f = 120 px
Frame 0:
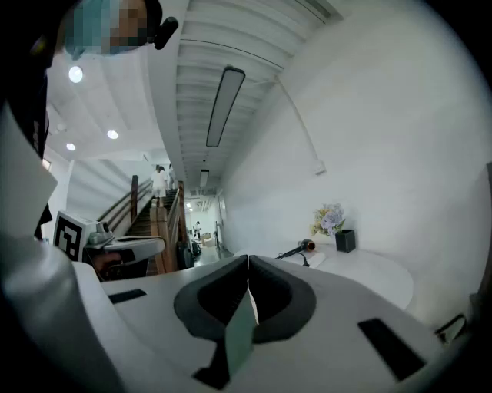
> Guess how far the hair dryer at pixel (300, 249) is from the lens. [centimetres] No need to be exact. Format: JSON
{"answer_cm": 73}
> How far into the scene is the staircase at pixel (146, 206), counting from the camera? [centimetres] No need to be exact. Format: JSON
{"answer_cm": 335}
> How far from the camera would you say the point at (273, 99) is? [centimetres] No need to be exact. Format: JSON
{"answer_cm": 119}
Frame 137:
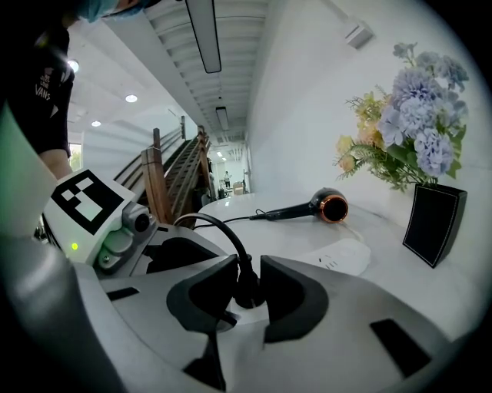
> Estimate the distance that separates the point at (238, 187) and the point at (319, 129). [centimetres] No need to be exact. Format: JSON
{"answer_cm": 371}
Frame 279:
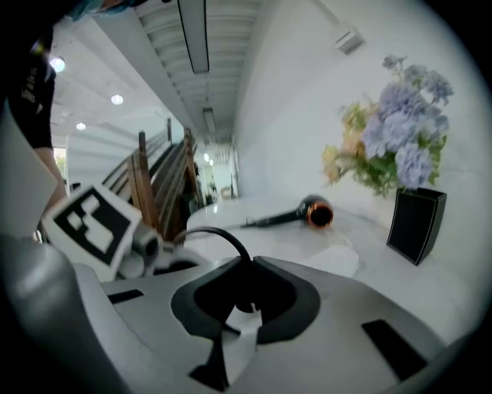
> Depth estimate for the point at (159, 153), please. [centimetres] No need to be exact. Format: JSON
{"answer_cm": 349}
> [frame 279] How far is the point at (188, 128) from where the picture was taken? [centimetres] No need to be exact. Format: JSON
{"answer_cm": 281}
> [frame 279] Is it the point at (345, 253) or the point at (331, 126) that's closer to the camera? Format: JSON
{"answer": "point at (345, 253)"}
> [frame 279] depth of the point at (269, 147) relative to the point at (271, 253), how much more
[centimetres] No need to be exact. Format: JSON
{"answer_cm": 77}
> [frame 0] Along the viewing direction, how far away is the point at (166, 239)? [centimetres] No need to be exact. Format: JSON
{"answer_cm": 109}
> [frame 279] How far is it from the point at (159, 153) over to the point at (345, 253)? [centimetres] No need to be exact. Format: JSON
{"answer_cm": 507}
